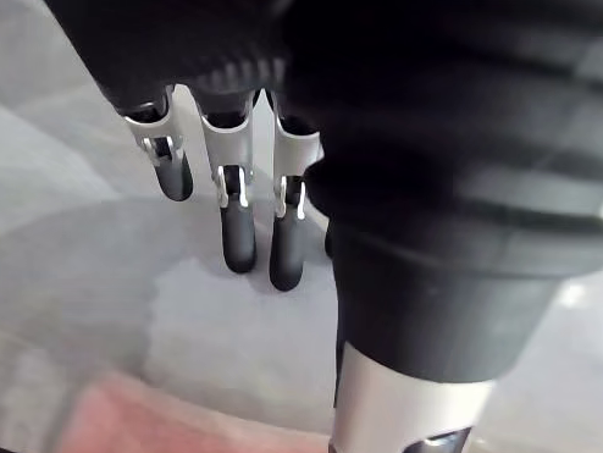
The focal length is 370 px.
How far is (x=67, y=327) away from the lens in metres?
0.121

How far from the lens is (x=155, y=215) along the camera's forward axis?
0.444 feet

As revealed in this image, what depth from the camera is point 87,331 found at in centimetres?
12.1

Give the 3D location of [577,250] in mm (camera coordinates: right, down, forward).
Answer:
(36, 3, 47)

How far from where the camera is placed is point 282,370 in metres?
0.119

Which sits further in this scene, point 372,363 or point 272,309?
point 272,309

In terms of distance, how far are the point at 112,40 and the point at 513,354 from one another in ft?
0.341

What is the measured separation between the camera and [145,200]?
13.7 centimetres

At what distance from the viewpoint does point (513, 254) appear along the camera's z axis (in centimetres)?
4.8

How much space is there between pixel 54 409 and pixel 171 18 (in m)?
0.117

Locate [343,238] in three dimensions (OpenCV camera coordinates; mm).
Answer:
(8, 2, 65)

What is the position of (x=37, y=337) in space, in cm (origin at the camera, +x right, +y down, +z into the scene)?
(-8.7, 3.7, 12.0)

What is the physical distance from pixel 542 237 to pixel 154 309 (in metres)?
0.115

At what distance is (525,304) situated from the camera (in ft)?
0.168

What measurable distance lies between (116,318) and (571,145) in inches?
5.08

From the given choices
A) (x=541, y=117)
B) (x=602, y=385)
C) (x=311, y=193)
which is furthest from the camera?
(x=602, y=385)

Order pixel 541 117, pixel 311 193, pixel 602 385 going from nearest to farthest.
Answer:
1. pixel 541 117
2. pixel 311 193
3. pixel 602 385

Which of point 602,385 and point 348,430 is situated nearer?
point 348,430

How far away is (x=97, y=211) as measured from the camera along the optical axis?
136mm

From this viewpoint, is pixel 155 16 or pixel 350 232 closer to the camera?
pixel 350 232

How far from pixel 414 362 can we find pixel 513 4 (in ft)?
0.166

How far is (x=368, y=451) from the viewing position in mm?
76
